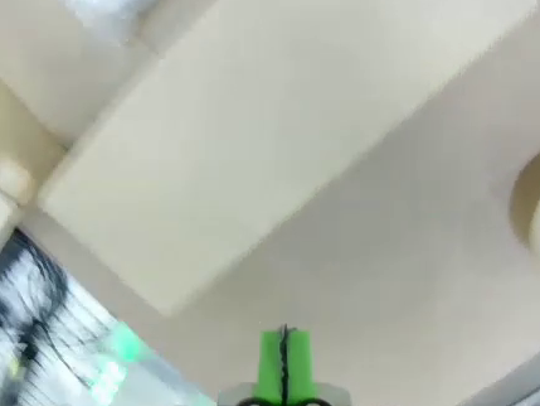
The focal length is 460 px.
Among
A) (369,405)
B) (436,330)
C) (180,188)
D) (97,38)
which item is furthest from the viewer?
(369,405)

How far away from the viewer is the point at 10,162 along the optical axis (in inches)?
10.91

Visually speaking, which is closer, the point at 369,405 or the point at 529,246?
the point at 529,246

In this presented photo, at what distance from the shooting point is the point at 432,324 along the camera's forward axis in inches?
16.69

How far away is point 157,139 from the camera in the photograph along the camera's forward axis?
0.269m

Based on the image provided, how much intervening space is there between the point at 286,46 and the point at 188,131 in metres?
0.077

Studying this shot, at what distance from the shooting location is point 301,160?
26.6cm

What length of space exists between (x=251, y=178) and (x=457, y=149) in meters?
0.197

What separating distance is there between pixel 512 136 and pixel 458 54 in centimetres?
16.0

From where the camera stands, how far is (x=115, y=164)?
27.7 cm

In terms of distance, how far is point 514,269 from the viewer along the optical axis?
398 millimetres

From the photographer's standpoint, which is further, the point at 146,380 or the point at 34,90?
the point at 146,380

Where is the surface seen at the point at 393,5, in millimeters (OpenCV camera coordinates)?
(70, -112, 230)

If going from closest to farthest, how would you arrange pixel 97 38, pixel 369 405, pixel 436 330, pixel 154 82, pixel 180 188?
pixel 154 82
pixel 180 188
pixel 97 38
pixel 436 330
pixel 369 405

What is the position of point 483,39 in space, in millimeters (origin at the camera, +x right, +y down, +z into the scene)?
(125, -97, 231)

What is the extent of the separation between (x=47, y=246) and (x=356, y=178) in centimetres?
31.0

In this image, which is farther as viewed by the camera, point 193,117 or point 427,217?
point 427,217

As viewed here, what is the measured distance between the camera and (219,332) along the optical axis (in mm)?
440

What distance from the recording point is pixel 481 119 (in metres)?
0.351

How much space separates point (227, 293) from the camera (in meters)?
0.423

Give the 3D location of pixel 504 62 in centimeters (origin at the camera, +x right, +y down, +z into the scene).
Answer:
(19.7, -12.1, 33.1)

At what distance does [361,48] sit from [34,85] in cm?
28.7

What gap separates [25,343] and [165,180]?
52.5cm
